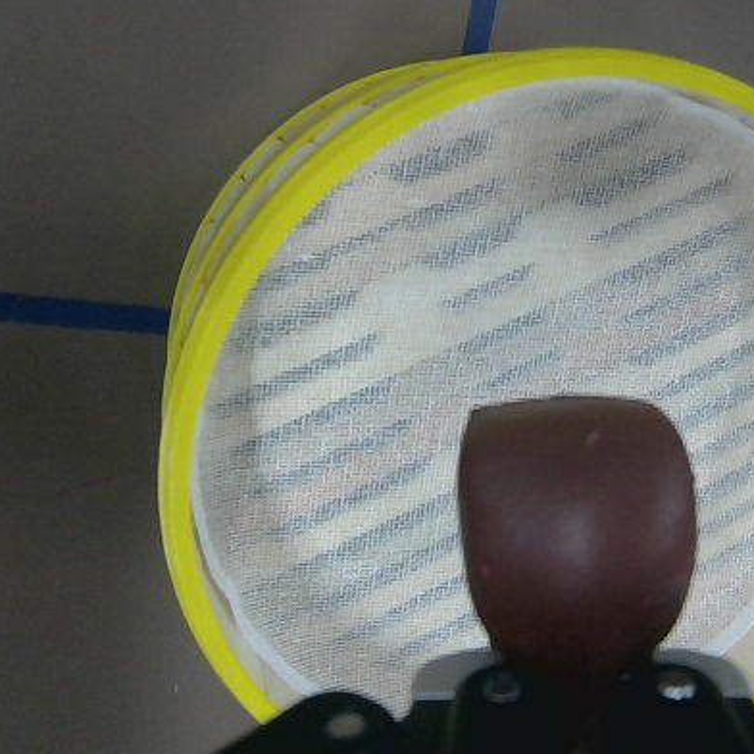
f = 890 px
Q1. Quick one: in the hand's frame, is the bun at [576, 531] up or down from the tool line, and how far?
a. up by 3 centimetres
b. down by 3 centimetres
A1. a

